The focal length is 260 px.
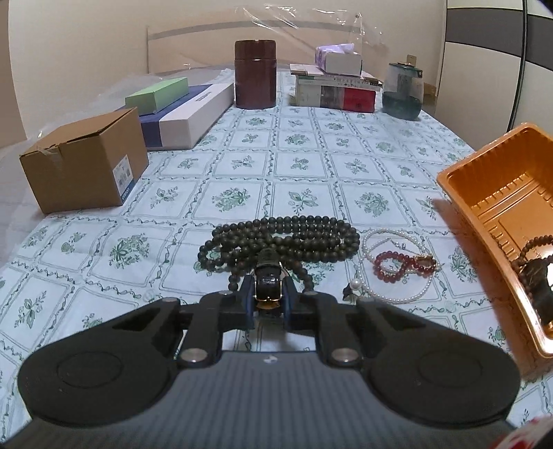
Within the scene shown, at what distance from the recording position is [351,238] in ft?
0.773

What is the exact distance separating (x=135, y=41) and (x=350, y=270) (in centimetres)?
205.4

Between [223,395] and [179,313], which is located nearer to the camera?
[223,395]

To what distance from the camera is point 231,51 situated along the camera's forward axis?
1.501 metres

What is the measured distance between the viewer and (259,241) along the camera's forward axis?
0.225 m

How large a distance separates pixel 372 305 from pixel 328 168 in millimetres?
295

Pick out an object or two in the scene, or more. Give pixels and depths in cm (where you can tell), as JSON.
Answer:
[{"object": "red bead bracelet", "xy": [397, 261]}, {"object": "coiled dark bead necklace", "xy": [280, 238]}, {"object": "orange tray", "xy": [491, 176]}, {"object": "patterned bedspread", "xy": [304, 166], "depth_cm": 36.3}, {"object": "dark watch", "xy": [268, 285], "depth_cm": 14.0}]

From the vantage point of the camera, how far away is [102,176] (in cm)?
26.0

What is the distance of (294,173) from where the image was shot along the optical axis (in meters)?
0.346

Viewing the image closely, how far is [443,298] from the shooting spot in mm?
180

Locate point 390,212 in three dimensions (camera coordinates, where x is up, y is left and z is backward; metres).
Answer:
(0.007, -0.140, -0.277)

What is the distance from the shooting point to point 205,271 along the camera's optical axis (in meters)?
0.209

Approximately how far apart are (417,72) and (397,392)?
29.65 inches

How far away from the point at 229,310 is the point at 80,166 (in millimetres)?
280

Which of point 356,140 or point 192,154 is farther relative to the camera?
point 356,140

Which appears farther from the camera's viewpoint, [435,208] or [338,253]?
[435,208]

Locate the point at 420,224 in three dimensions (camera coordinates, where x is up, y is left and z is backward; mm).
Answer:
(-7, -171, -258)

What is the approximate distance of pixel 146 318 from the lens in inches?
3.11
